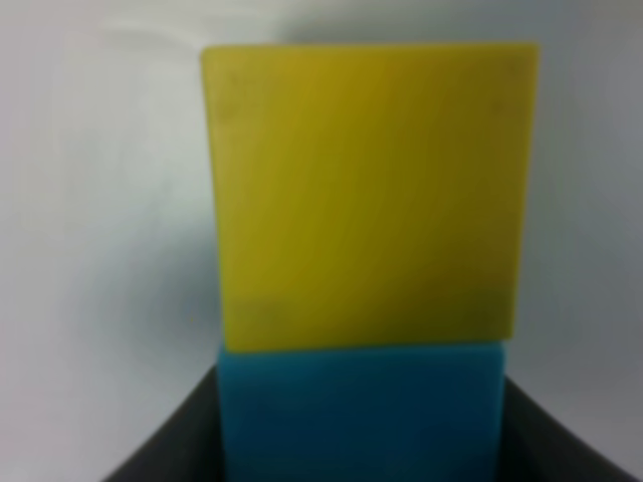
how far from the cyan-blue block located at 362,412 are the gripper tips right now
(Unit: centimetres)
2.2 cm, roughly.
